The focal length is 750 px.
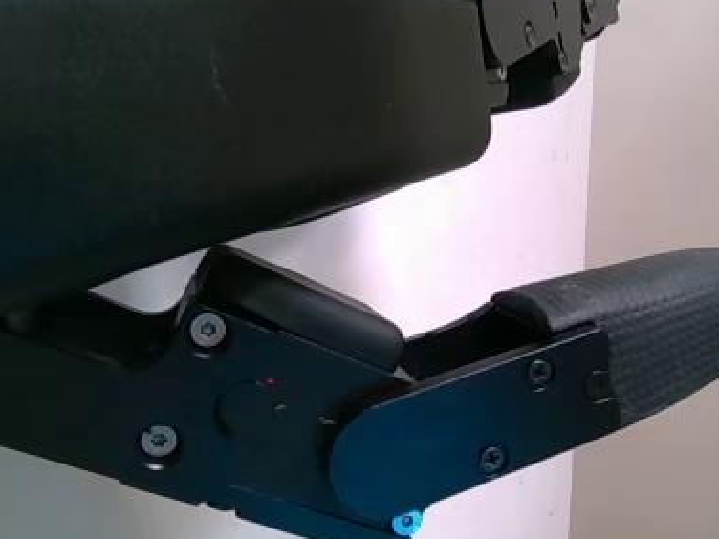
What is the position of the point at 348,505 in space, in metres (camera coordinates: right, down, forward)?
(-0.001, 0.033, 0.105)

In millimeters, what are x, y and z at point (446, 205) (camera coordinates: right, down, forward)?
(37, -27, 321)

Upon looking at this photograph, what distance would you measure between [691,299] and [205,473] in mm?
78

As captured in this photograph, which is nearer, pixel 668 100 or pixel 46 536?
pixel 46 536

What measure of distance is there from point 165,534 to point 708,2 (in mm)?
552

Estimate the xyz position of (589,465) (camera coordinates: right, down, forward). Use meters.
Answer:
(0.214, 0.182, 0.672)

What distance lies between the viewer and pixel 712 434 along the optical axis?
620 mm

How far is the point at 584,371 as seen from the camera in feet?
0.359

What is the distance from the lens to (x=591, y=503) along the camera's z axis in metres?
0.675

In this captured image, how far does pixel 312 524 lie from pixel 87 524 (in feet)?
0.269

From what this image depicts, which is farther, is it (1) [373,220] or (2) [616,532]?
(2) [616,532]

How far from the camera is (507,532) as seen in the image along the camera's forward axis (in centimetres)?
46.3

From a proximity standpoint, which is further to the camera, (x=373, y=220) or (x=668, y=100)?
(x=668, y=100)

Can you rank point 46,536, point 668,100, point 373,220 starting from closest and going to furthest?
point 46,536
point 373,220
point 668,100

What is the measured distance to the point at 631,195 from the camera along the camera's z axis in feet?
1.978

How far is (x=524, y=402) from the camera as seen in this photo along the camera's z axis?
0.108m

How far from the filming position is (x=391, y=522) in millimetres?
110

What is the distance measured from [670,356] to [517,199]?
0.303 m

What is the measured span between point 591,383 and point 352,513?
0.040 metres

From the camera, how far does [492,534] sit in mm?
433

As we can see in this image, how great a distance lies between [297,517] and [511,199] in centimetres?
31.6

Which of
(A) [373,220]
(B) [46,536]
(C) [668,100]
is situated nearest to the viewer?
(B) [46,536]

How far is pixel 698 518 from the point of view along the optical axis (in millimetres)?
636
